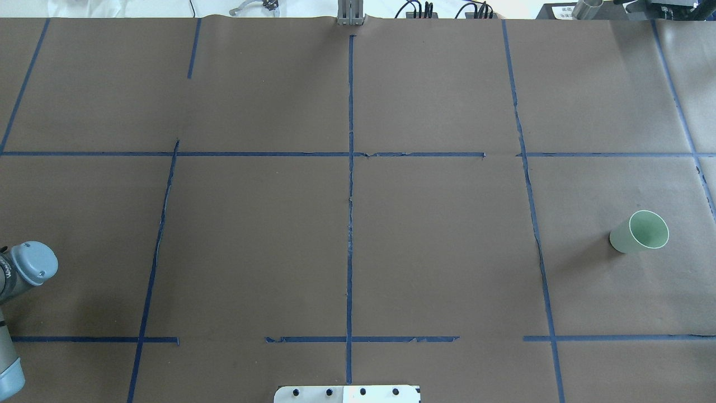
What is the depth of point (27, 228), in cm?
82.4
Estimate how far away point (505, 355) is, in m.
0.747
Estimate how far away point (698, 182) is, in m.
0.883
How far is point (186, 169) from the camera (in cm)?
88.2
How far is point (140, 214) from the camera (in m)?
0.841
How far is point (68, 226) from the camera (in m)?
0.828
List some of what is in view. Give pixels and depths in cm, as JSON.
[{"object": "green cup", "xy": [646, 229], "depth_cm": 79.7}, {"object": "aluminium frame post", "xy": [349, 12], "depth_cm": 99.1}, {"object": "silver metal cup", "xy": [584, 9], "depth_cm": 107.4}, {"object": "white pedestal column", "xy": [317, 393], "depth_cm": 70.8}]
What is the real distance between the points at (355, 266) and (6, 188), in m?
0.783
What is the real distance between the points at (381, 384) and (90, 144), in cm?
82.6
